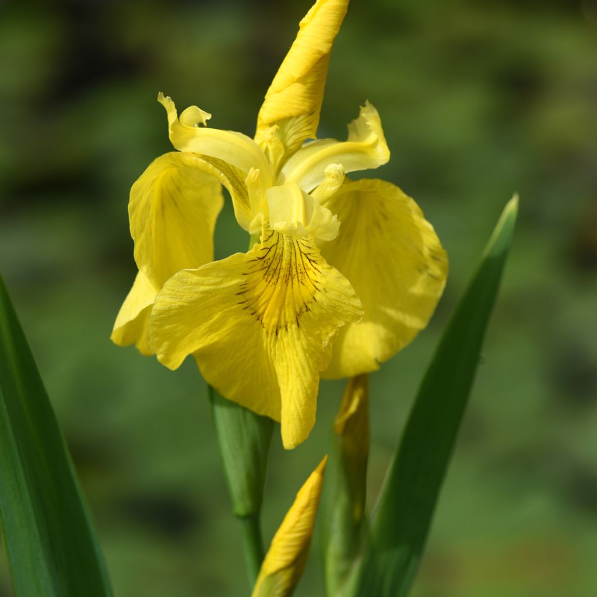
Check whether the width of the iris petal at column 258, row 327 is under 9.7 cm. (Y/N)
Y.
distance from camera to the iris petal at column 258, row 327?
Around 28.7 cm.
